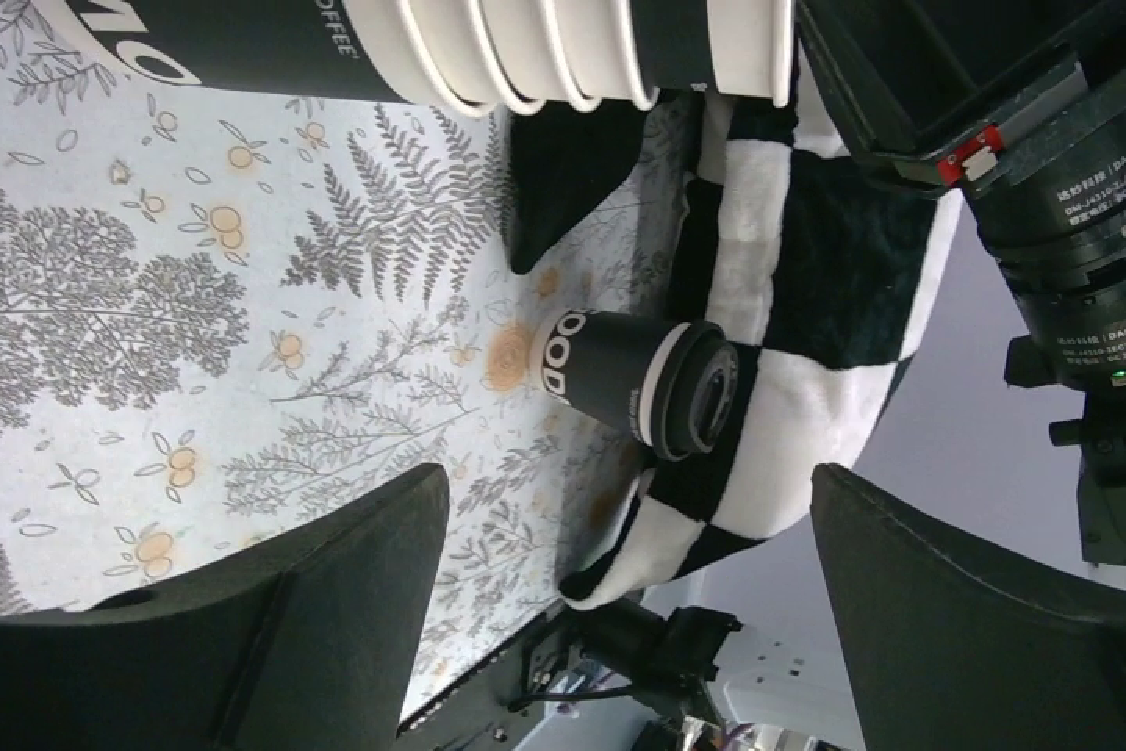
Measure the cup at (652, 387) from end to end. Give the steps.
True span: about 13.5 cm
Edge pixels: (530, 375), (734, 395)
Apparent span = sqrt((734 - 530)^2 + (395 - 375)^2) = 205 px
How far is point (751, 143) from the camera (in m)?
0.439
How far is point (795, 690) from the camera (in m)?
0.519
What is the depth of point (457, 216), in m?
0.357
